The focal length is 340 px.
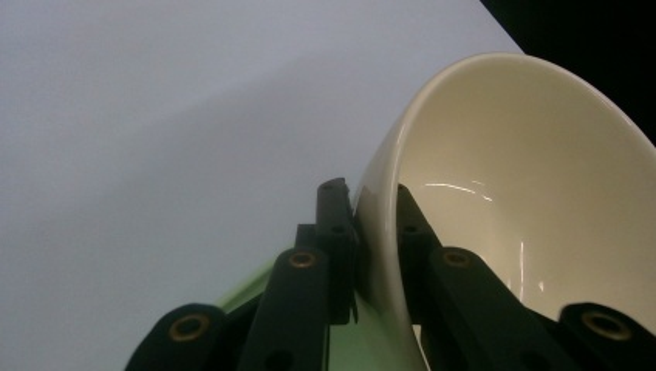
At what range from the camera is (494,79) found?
0.324 feet

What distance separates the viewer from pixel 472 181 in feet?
0.470

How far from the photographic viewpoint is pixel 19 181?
0.123 m

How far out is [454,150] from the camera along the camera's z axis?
13.3 centimetres

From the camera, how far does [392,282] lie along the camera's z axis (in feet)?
0.232

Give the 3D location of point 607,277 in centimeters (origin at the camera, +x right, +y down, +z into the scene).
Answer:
(8.7, 2.9, 10.3)

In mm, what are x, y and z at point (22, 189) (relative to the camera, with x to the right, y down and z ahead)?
(-113, 1, 123)

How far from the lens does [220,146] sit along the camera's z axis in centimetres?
16.1

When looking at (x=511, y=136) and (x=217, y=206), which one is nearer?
(x=511, y=136)

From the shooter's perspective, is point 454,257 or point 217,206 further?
point 217,206

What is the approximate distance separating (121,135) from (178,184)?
32 millimetres

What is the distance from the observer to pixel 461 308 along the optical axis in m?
0.055

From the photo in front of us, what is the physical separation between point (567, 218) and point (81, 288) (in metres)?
0.174

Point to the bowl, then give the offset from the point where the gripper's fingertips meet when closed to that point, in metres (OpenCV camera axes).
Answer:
(526, 232), offset (0.068, 0.011, 0.016)

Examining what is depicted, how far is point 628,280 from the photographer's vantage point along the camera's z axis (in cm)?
9.9

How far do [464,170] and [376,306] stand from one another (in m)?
0.087

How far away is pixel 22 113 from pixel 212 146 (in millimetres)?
72
